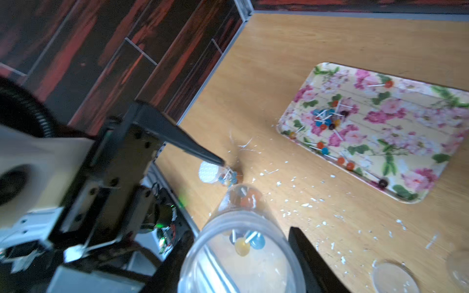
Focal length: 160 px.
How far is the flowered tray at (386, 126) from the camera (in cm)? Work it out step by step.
Actual span ≈ 21.4 cm
Edge pixels: (347, 171), (400, 77)
Span in the image = sqrt((400 - 347)^2 + (171 - 77)^2) = 108 px
Depth = focal length * actual span / span in the image = 160 * 21.4 / 108 = 31.7 cm
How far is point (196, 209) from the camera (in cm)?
49.3
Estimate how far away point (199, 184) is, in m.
0.52
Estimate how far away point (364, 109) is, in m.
0.36
